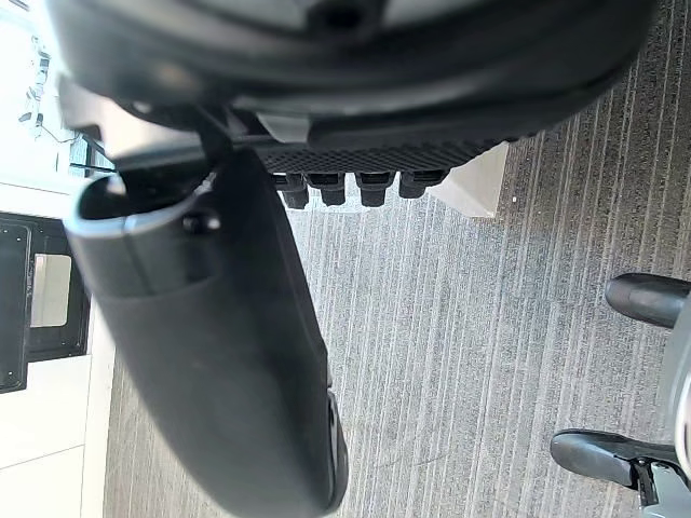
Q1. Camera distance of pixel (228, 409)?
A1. 2.2 in

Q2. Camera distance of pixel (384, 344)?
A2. 29.3 in

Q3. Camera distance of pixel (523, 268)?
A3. 22.9 in

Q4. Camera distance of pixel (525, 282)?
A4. 22.8 in

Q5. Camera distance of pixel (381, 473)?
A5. 29.1 in

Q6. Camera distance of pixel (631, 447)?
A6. 19.1 in

